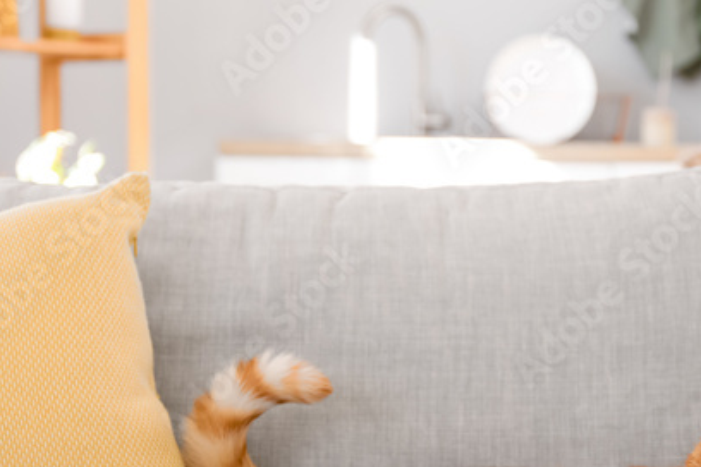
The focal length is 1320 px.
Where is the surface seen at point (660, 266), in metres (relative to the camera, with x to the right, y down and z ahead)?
(0.34, 0.04, 1.46)

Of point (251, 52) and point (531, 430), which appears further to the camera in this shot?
point (251, 52)

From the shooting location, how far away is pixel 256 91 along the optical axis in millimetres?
4227

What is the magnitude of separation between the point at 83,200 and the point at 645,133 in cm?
283

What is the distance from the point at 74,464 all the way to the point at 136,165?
2.48m

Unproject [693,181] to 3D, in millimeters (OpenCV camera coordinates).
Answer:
(397, -61, 1525)

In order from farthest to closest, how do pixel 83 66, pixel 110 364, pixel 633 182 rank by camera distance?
pixel 83 66 → pixel 633 182 → pixel 110 364

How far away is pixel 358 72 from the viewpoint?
4.18 metres

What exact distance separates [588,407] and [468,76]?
9.50ft

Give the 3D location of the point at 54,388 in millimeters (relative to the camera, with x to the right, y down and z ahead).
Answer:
(-278, 147, 1254)

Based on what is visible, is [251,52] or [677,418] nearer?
[677,418]

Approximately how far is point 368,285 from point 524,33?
2.87m

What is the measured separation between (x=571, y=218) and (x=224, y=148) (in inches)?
92.6

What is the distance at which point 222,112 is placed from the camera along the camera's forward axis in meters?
4.23

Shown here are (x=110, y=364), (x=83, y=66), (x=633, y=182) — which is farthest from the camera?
(x=83, y=66)

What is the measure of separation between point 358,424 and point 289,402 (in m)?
0.10

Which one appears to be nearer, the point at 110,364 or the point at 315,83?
the point at 110,364

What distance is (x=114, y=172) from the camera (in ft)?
13.8

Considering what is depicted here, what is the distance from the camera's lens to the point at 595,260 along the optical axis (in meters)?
1.46

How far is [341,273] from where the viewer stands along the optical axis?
58.3 inches

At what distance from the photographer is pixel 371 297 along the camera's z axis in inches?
57.7

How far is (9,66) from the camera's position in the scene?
13.6ft

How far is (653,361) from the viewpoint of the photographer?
1416 millimetres
